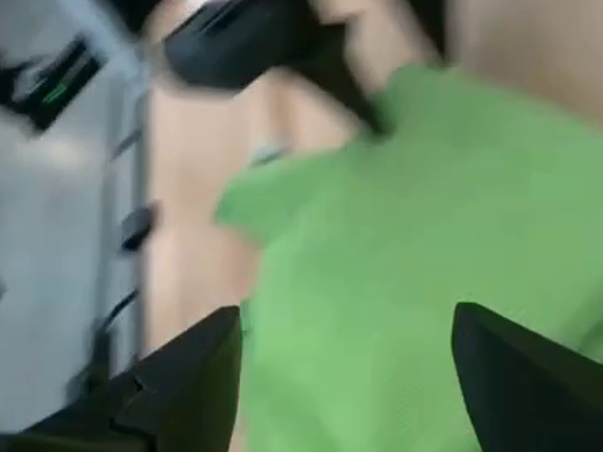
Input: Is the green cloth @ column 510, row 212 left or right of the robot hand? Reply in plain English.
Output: Right, judging by the image.
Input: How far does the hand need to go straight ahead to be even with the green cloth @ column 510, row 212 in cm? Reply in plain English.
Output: Looks like 13.4 cm.
